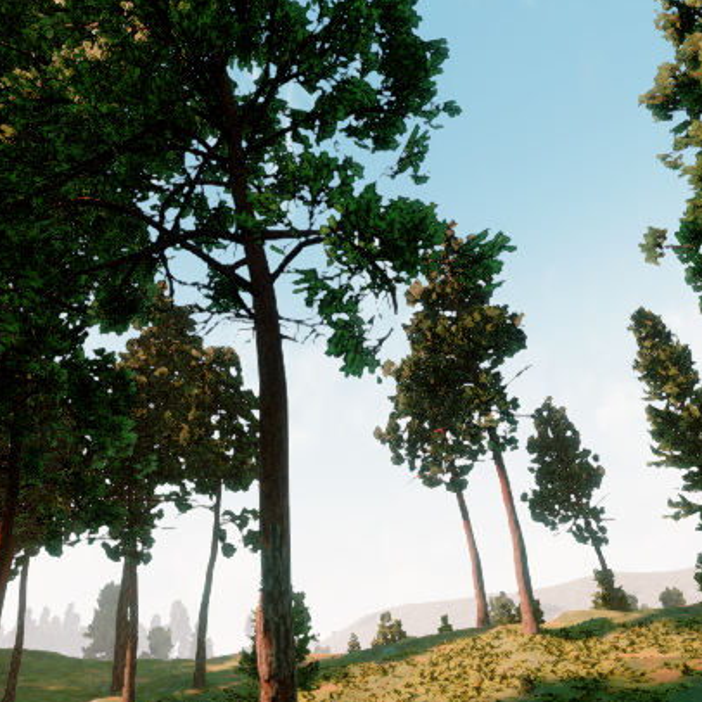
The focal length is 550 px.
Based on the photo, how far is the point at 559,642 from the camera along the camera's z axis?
27.7m

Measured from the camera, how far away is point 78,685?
151ft

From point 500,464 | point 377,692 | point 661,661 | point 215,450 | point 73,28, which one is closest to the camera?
point 73,28

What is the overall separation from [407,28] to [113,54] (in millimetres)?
5166

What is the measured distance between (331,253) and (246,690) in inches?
1292

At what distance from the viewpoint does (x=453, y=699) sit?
23.0 m

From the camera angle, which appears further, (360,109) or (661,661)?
(661,661)

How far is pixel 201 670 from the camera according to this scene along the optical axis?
3525 cm

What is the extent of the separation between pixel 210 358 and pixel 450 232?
2111cm

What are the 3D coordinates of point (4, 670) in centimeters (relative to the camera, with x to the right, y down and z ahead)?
(-3105, 2882, 4962)

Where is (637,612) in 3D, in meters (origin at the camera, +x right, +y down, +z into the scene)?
(18.28, 16.74, 33.51)

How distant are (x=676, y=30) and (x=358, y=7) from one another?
617 inches

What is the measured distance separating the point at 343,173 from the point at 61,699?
49810 millimetres

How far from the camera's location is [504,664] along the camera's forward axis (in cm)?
2537

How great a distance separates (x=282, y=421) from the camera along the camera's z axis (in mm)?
9116

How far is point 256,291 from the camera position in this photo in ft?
32.6

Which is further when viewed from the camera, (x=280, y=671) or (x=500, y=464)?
(x=500, y=464)

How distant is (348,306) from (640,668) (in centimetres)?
2414

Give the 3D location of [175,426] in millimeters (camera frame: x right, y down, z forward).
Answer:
(-12521, 5536, 40177)

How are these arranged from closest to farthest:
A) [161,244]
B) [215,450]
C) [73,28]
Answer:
1. [161,244]
2. [73,28]
3. [215,450]

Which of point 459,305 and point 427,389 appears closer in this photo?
point 427,389

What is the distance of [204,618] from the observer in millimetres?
36891

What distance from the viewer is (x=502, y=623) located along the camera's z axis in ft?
171
